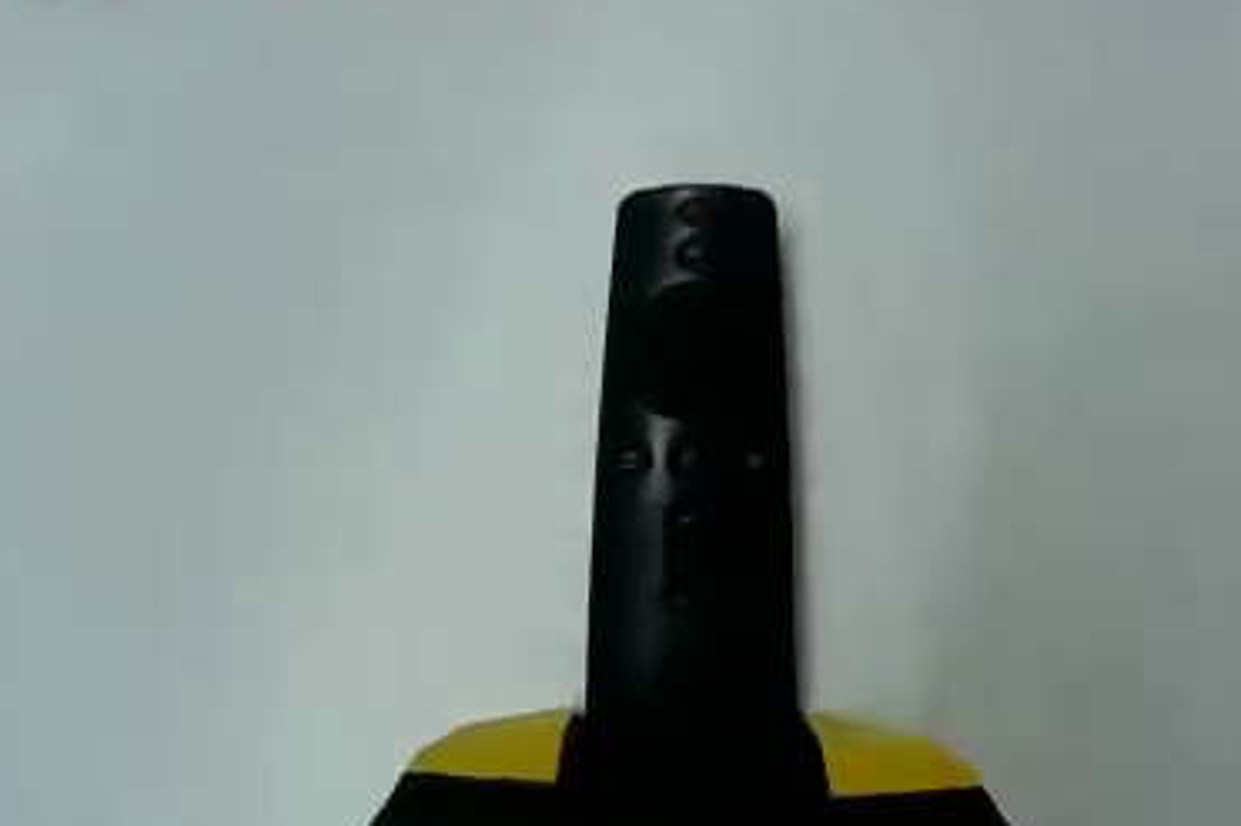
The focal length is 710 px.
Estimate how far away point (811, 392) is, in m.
0.149
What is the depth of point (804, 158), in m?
0.179
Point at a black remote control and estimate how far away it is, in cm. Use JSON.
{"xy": [697, 757], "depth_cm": 9.7}
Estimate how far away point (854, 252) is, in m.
0.165
